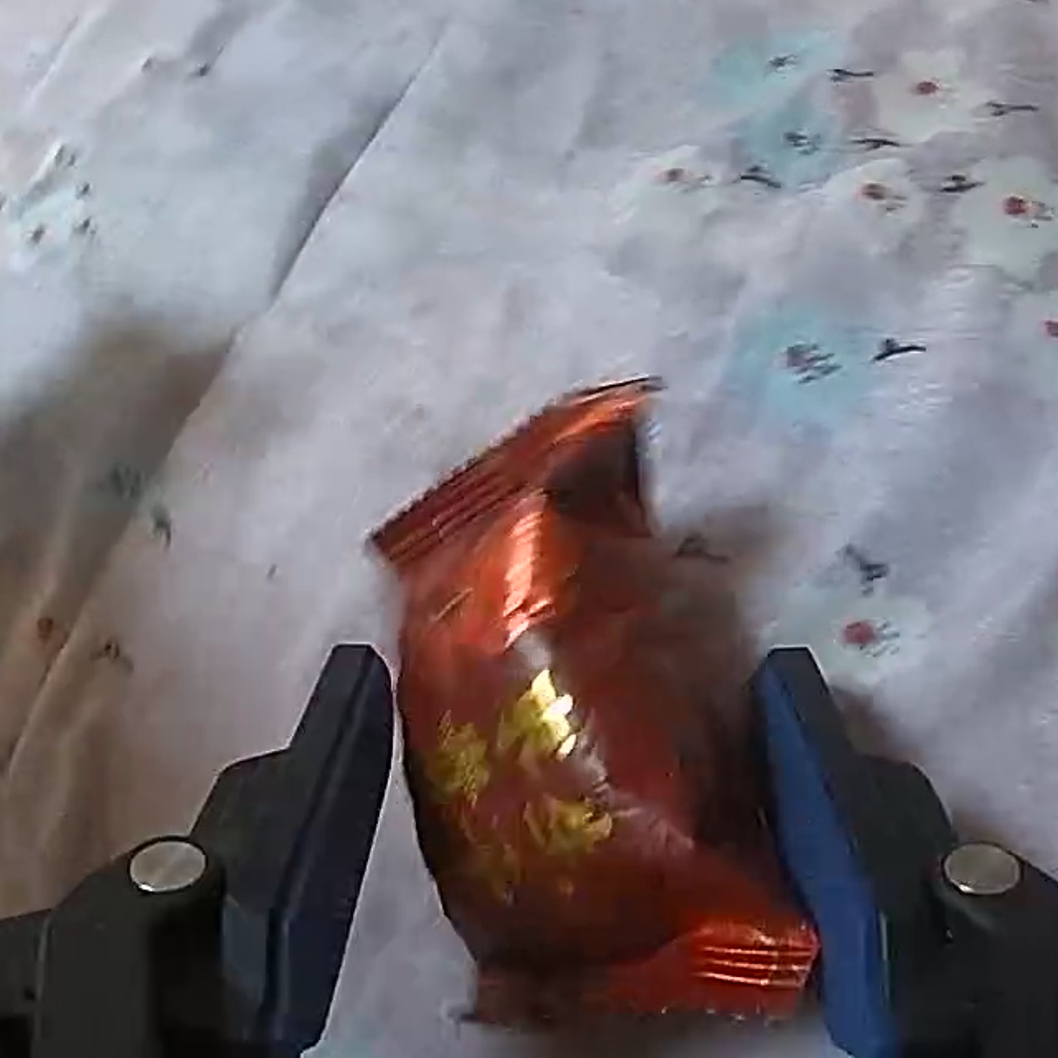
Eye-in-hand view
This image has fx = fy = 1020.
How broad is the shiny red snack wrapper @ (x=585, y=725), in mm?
about 39 mm
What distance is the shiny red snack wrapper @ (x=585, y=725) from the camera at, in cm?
about 9.5 cm
